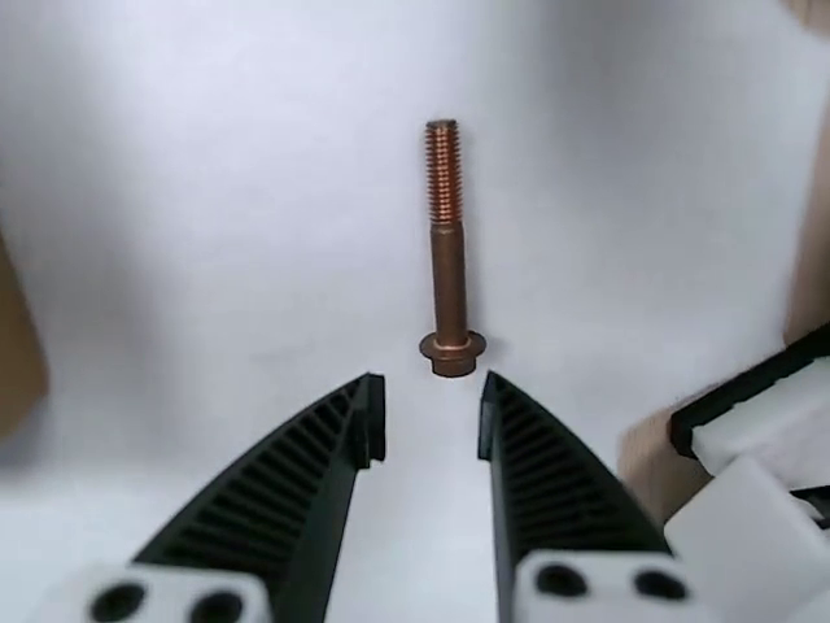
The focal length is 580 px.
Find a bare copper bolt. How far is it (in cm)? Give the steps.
Position in the image: (449, 247)
Endpoints: (452, 120), (452, 377)
Size in pixels = 377 - 120 = 257 px
Actual size ≈ 7.4 cm
Depth = focal length * actual size / size in pixels = 580 * 7.4 / 257 = 16.7 cm
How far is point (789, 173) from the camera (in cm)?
17.0
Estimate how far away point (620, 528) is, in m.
0.086
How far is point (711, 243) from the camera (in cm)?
17.9
